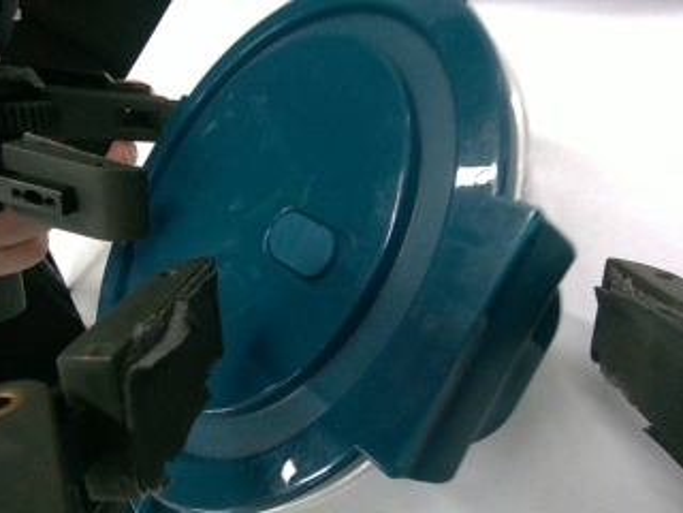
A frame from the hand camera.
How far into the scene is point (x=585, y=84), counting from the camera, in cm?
15.0 cm
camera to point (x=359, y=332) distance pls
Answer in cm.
9.2 cm
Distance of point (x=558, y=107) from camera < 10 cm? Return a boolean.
false
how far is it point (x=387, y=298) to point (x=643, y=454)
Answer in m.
0.079 m
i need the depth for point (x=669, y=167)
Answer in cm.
12.6 cm
